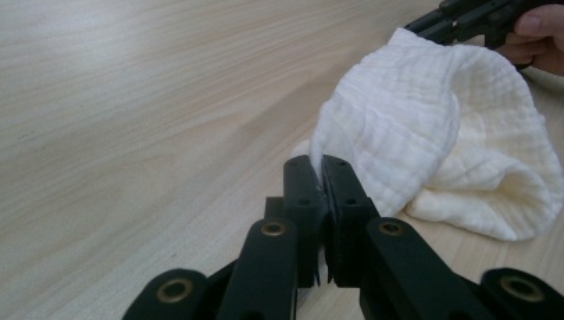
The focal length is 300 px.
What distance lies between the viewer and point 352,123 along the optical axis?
0.146 m

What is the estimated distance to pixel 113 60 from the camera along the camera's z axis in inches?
7.23

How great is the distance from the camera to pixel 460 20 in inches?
9.84

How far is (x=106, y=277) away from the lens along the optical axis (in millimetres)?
121

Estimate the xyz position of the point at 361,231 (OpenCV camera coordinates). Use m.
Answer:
(0.020, 0.018, 0.076)

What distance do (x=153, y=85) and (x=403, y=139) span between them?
0.146 metres

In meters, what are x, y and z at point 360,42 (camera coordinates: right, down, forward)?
(0.071, -0.106, 0.270)

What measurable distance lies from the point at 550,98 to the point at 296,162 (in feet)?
1.147

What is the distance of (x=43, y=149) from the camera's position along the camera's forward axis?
14.3 cm

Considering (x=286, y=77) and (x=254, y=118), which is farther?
(x=286, y=77)

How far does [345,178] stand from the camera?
9.1cm

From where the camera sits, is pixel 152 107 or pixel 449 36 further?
pixel 449 36

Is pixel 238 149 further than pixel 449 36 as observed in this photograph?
No

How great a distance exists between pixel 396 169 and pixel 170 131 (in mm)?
122

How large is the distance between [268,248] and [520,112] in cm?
18.3

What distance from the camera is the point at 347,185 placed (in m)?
0.086

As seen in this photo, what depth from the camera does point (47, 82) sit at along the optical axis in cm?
16.3

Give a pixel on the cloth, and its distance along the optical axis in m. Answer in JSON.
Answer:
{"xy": [436, 125], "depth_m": 0.156}
